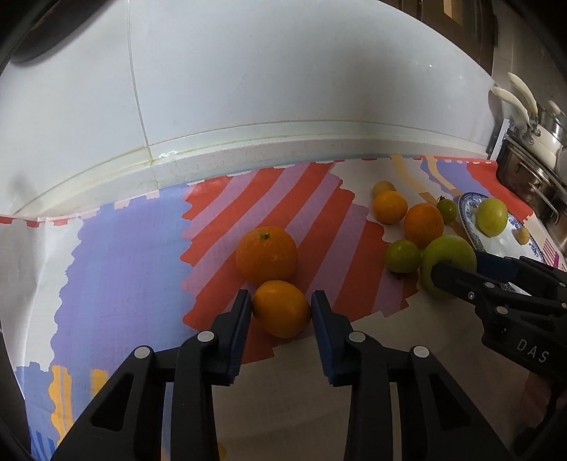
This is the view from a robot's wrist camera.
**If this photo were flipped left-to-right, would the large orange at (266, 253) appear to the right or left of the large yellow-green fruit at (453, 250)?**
right

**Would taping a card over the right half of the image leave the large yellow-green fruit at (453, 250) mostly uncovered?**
no

